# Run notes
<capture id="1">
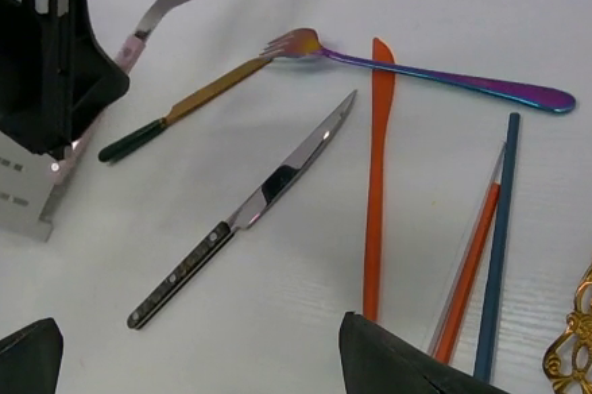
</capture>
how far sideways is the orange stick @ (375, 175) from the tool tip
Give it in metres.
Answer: right: 0.094
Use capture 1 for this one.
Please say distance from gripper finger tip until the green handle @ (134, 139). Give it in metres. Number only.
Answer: 0.352
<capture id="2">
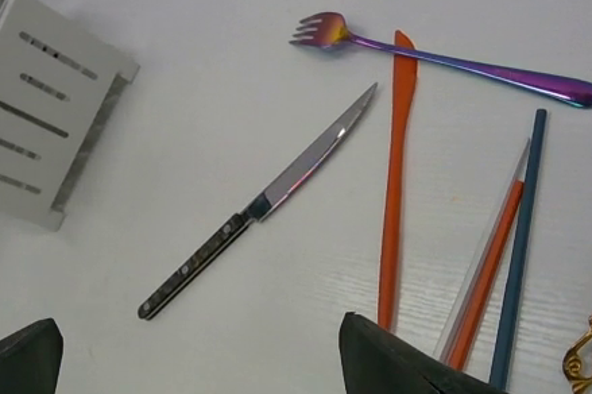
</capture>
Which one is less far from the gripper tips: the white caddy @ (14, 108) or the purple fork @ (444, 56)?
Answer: purple fork
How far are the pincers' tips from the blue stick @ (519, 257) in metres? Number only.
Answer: 0.167
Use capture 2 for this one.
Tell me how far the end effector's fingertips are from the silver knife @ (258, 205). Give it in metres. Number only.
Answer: 0.216
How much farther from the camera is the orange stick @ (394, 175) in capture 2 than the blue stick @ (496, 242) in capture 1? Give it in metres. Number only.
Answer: 0.048
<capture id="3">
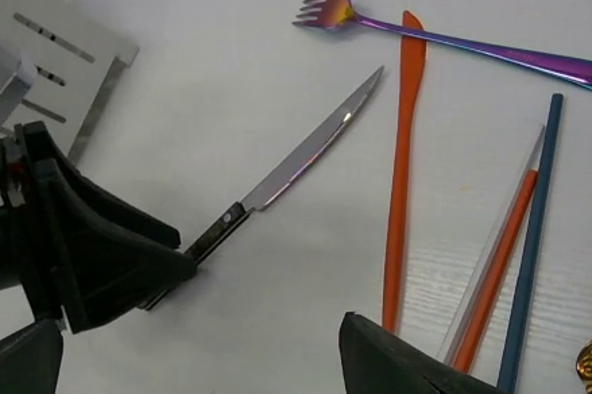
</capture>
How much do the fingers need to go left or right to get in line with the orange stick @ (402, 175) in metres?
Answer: right: 0.102
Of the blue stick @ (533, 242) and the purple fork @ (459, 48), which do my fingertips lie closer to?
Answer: blue stick
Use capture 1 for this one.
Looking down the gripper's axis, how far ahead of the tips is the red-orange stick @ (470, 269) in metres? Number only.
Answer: 0.075
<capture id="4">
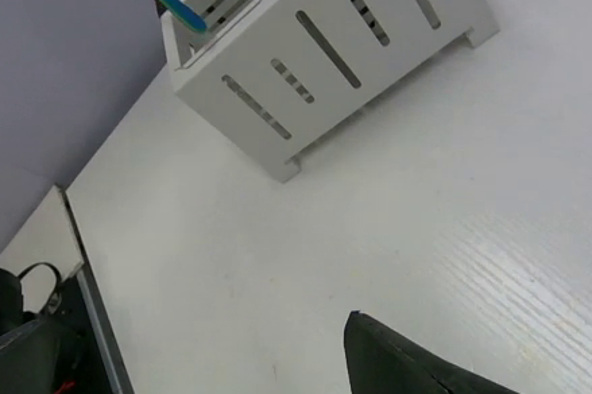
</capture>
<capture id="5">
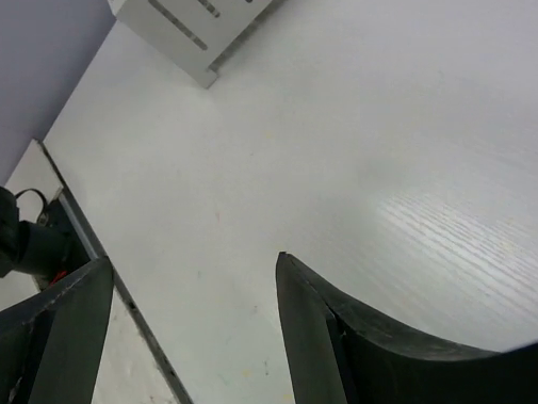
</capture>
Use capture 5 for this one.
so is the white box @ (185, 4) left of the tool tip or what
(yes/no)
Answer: Yes
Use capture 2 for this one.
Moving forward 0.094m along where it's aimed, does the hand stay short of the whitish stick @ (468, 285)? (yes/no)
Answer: No
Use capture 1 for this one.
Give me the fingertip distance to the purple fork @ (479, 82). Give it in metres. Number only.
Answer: 0.212
